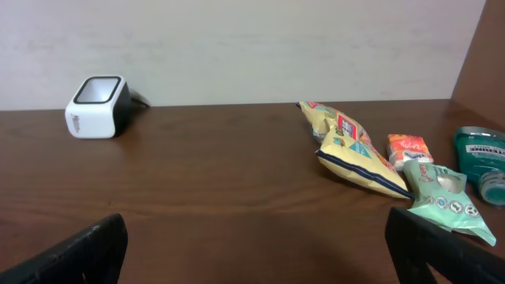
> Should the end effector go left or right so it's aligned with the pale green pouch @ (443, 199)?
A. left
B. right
B
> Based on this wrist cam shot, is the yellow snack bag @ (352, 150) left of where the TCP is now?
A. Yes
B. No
B
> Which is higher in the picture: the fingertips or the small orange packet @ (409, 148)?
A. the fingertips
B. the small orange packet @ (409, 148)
B
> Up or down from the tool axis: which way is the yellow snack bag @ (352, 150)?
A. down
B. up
A
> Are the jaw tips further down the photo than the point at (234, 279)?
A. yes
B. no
B
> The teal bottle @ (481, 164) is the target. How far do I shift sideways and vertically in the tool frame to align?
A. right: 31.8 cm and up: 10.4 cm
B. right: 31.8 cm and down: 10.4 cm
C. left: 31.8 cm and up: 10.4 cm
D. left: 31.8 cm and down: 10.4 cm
B
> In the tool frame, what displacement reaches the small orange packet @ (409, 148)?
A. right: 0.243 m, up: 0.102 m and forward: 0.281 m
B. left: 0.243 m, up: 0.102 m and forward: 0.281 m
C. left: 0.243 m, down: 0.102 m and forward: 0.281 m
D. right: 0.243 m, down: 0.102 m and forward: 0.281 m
D
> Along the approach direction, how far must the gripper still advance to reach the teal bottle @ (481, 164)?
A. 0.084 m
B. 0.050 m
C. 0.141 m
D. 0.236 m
D
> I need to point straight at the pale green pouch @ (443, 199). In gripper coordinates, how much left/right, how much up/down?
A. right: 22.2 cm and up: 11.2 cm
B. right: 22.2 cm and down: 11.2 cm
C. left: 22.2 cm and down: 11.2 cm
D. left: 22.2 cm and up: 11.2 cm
B
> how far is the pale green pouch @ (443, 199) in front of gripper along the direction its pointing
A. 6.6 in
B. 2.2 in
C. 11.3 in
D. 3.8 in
A
